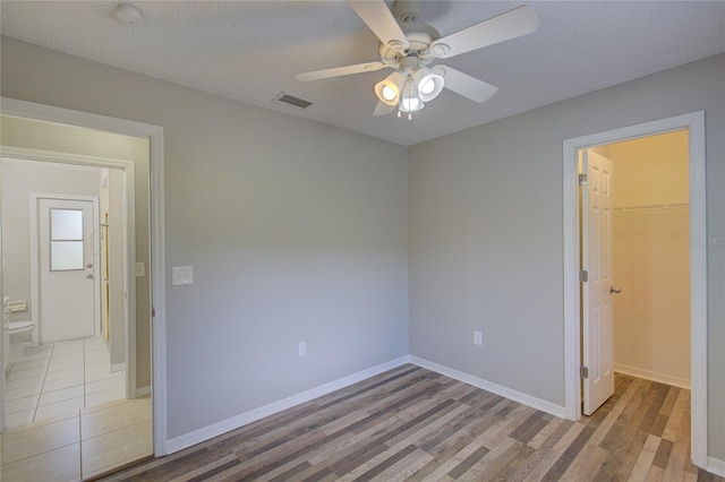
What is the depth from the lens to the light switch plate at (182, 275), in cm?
225.8
